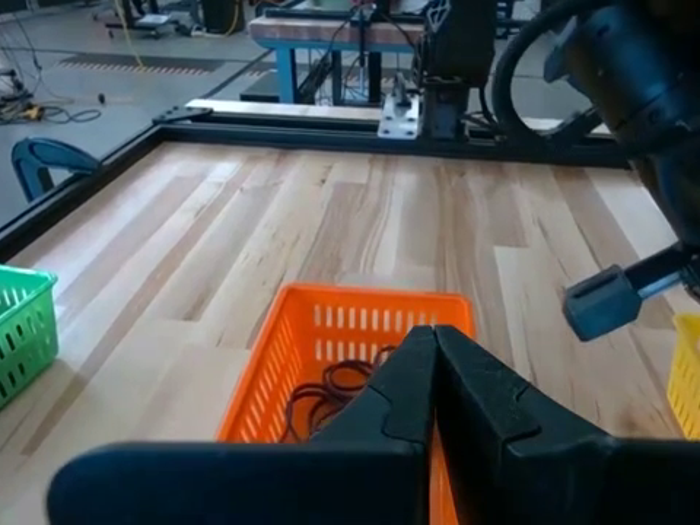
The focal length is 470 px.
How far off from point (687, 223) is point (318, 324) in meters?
0.201

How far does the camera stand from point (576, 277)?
1.250 ft

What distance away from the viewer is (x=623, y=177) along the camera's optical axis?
54.2 cm

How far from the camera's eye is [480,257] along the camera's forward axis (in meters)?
0.409

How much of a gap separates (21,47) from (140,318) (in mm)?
5453

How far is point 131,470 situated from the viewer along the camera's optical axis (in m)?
0.036

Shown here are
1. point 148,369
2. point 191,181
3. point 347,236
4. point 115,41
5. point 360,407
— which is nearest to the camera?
point 360,407

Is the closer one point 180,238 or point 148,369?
point 148,369

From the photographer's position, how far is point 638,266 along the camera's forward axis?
21.1 centimetres

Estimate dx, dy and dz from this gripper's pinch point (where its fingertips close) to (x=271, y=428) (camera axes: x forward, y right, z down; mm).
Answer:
(138, -60, 65)

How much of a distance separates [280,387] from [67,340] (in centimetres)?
17.0

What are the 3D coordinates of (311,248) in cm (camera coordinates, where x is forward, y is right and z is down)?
(42.6, -3.3, -1.2)

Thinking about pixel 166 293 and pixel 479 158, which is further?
pixel 479 158

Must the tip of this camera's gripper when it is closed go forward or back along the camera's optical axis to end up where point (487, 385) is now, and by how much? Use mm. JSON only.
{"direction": "back", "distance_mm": 36}

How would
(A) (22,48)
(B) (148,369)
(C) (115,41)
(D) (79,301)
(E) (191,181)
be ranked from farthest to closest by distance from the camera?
(C) (115,41)
(A) (22,48)
(E) (191,181)
(D) (79,301)
(B) (148,369)

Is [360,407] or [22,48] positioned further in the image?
[22,48]

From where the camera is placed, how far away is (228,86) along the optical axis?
376.6cm

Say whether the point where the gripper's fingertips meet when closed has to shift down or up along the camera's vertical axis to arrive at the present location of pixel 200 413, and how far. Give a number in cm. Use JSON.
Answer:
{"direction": "down", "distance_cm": 6.8}

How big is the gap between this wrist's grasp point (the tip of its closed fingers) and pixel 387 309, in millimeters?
174

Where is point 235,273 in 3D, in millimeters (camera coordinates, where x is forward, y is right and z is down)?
(398, -93, 9)

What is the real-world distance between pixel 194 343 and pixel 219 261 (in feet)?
0.320

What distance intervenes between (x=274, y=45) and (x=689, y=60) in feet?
5.231

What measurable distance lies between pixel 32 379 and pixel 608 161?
1.999 ft

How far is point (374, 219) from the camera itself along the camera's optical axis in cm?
46.7

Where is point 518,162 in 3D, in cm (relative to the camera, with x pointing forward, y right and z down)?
(57.8, 21.2, -12.6)

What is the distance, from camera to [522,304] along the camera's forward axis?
0.354m

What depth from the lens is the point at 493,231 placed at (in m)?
0.444
